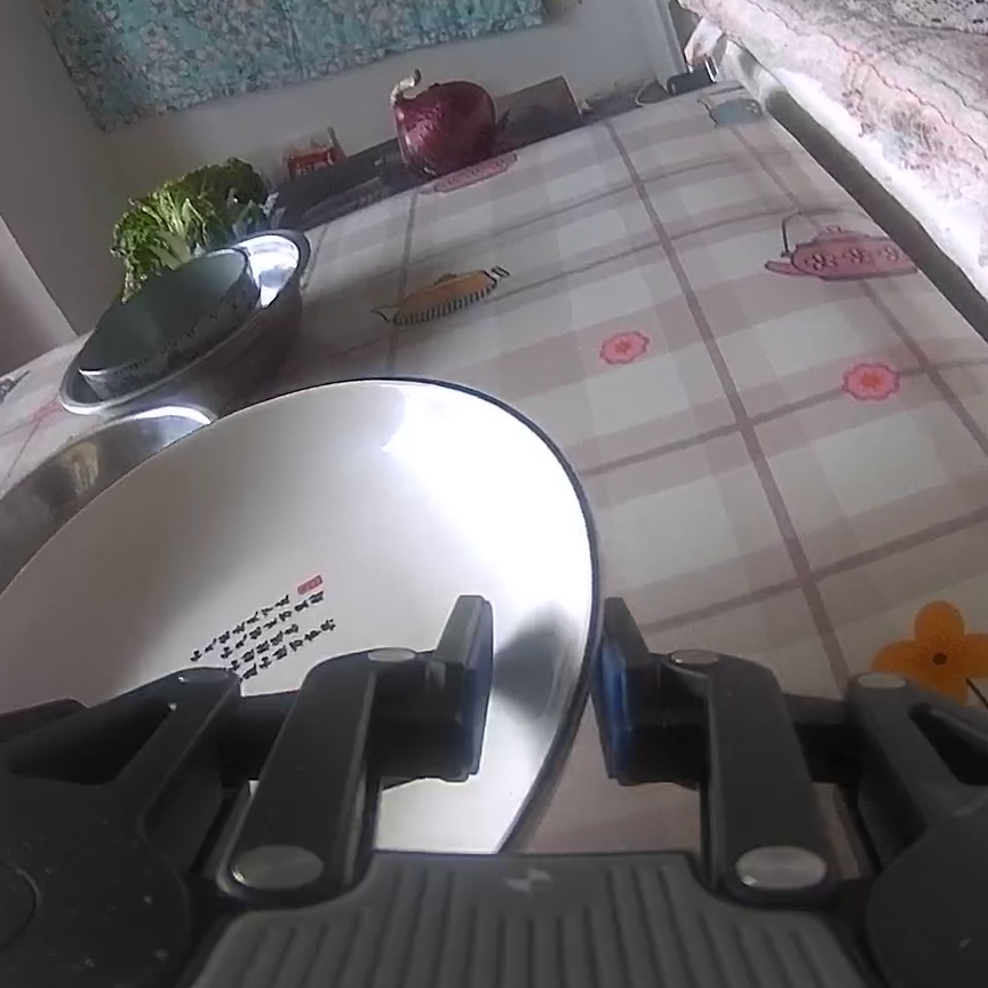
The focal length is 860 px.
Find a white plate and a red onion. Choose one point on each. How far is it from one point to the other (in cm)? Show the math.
White plate: at (323, 522), depth: about 20.2 cm
Red onion: at (444, 125), depth: about 71.2 cm
Offset across the image: about 27.6 cm
Depth offset = 71.2 - 20.2 = 51.0 cm
Straight-line distance = sqrt(offset across the image^2 + depth offset^2) = sqrt(27.6^2 + 51.0^2) = 58.0 cm
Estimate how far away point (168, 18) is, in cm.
187.3
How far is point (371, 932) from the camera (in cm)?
4.9
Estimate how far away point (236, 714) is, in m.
0.086
